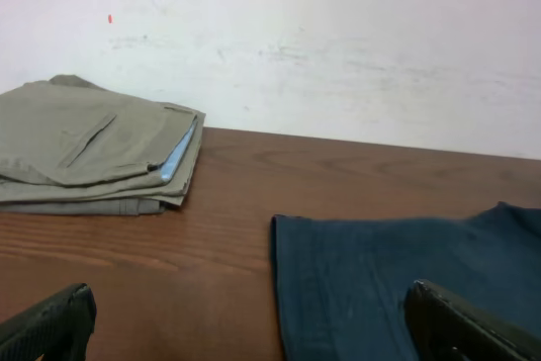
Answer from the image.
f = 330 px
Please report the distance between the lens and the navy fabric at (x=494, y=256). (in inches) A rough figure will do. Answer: 15 inches.
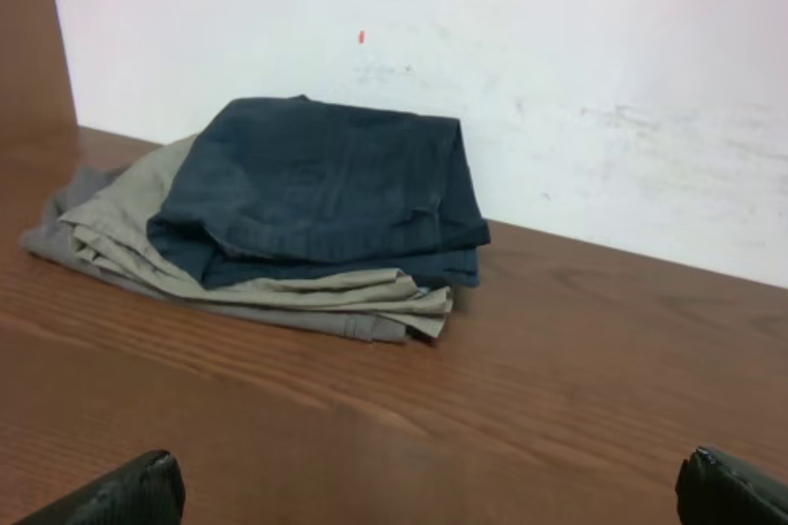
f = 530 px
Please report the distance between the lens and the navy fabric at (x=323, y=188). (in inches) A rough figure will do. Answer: 17 inches.
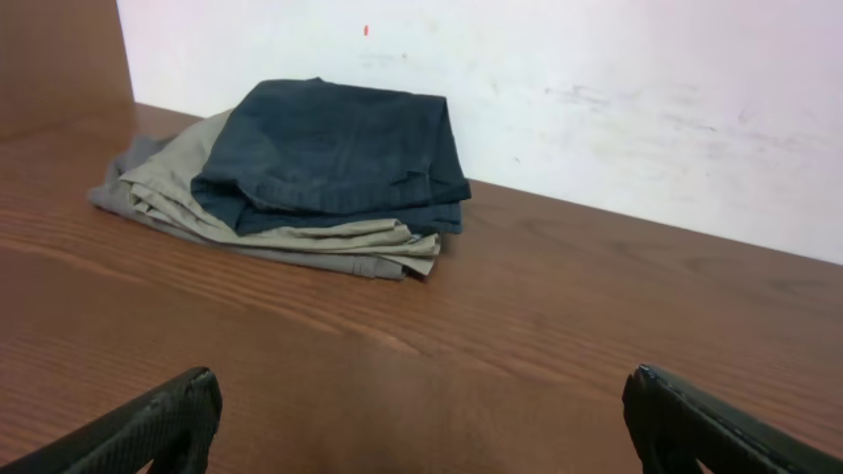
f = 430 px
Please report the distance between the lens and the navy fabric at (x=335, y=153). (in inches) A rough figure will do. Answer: 17 inches.
